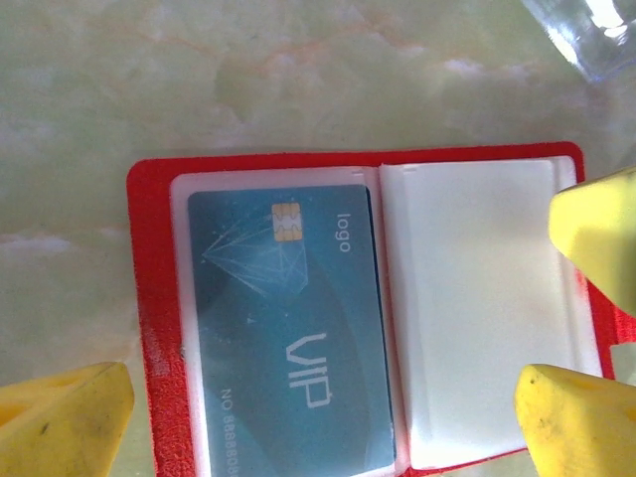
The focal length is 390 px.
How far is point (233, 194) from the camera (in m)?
0.112
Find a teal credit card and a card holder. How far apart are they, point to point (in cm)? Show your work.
Teal credit card: at (294, 373), depth ≈ 11.1 cm
Card holder: at (482, 302), depth ≈ 13.0 cm
Difference across the image ≈ 6.4 cm
Depth difference = 13.0 - 11.1 = 1.9 cm
Distance = sqrt(difference across the image^2 + depth difference^2) = sqrt(6.4^2 + 1.9^2) = 6.7 cm
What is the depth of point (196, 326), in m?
0.107
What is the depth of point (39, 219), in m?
0.109
